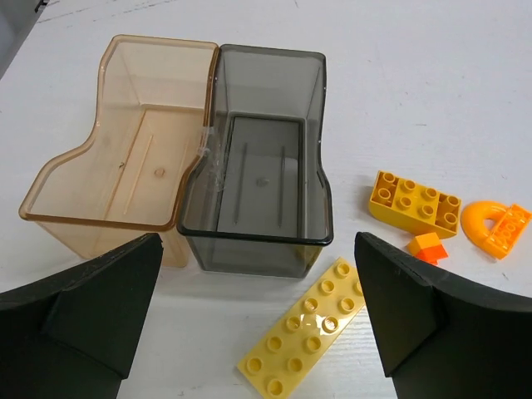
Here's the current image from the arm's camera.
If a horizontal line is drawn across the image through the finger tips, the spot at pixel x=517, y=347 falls below it.
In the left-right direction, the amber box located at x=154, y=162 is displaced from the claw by 8.5 centimetres to the left.
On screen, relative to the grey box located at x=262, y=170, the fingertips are lower.
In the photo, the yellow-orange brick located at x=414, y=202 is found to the right of the gripper.
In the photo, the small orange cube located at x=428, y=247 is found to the right of the gripper.
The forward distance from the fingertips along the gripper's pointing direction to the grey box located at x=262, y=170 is 10.4 centimetres.
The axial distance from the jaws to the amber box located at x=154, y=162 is 10.8 centimetres.
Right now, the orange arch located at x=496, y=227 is 19.6 centimetres from the gripper tips.
